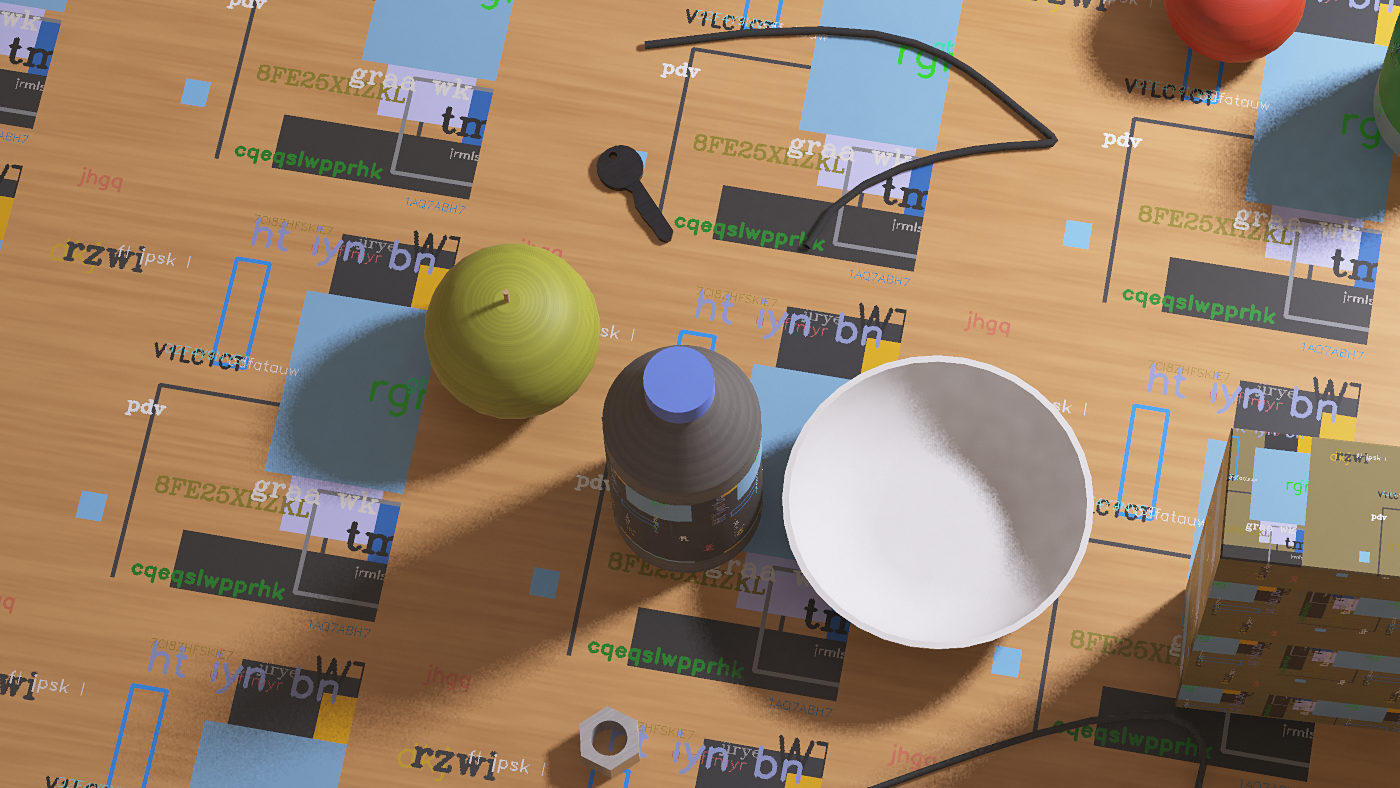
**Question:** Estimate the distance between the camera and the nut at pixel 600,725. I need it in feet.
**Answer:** 6.0

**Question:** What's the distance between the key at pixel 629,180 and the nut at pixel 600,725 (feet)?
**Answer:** 0.9

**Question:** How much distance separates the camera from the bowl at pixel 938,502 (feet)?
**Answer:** 6.1

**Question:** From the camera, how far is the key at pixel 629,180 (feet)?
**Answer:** 6.3

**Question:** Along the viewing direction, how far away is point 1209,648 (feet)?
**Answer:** 5.7

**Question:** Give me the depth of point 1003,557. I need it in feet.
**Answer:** 6.1

